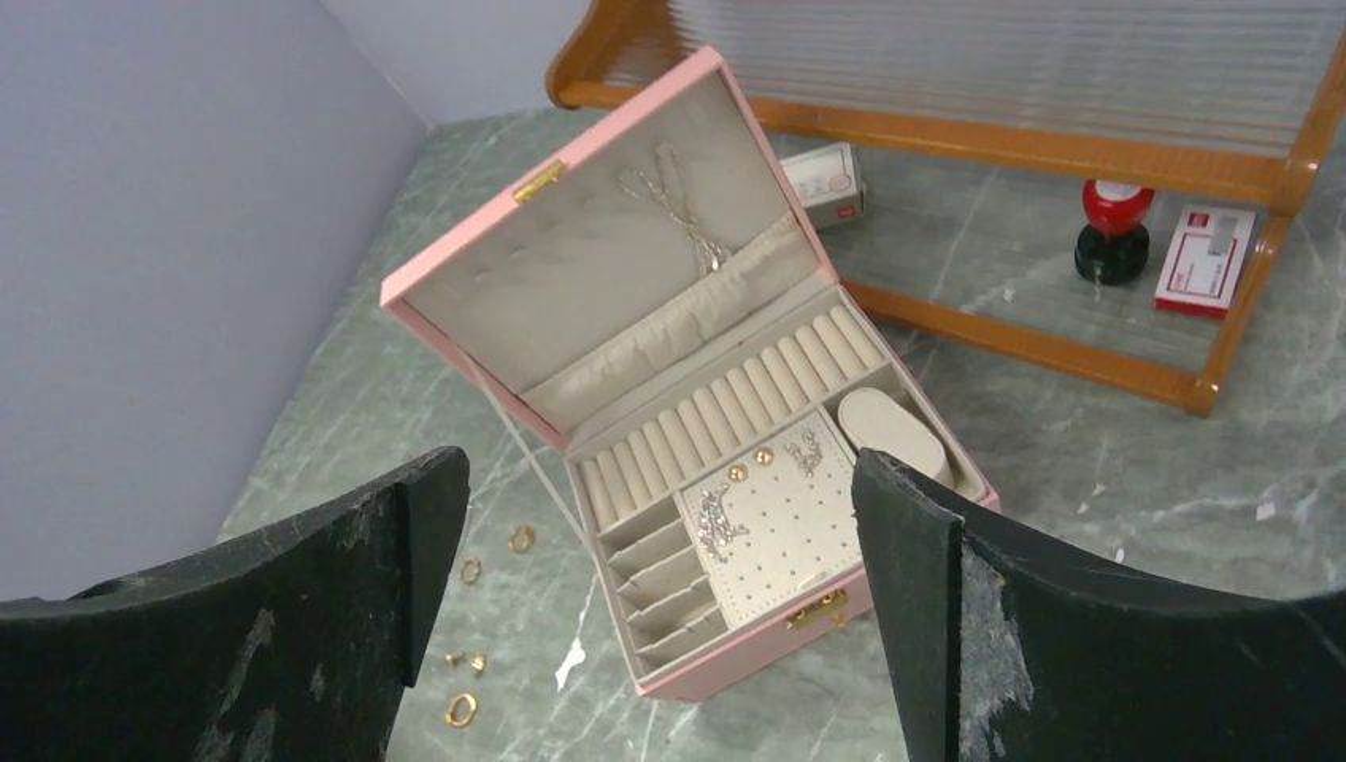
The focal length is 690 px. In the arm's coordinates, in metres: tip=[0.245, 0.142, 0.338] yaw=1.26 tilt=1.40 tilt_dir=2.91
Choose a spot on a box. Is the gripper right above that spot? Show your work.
Box: pixel (746, 648)
Where the gripper would land: (908, 658)
Error right in the picture ≈ -0.080 m
Error up in the picture ≈ 0.002 m
Picture right, in the arm's axes = (cos(yaw), sin(yaw)) = (cos(1.26), sin(1.26)) = (0.306, 0.952)
Picture up, in the arm's axes = (-sin(yaw), cos(yaw)) = (-0.952, 0.306)
Move = error right × picture right + error up × picture up = -0.080 × (0.306, 0.952) + 0.002 × (-0.952, 0.306) = (-0.026, -0.076) m
Target = tip + move = (0.245, 0.142) + (-0.026, -0.076) = (0.219, 0.066) m
Length of the move = √((-0.026)² + (-0.076)²) = 0.080 m
Lined up (within 0.02 m)? 0.080 ≥ 0.02, so no
